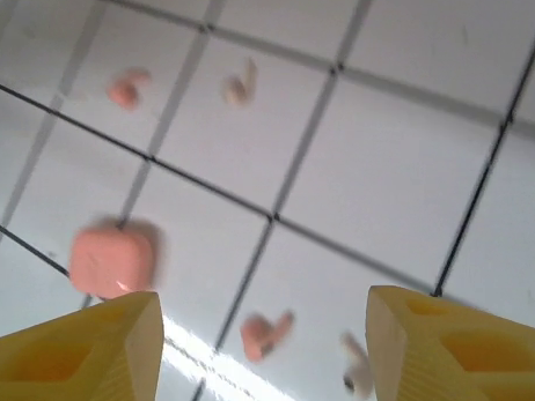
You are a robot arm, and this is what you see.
Someone behind the camera has a finger on the pale earbud at (354, 369). Should I tell them to slide it right or left to reach the coral earbud at (266, 334)?
left
If the pale earbud at (354, 369) had to be moved to sit on the centre marker, should it go right or left?
left
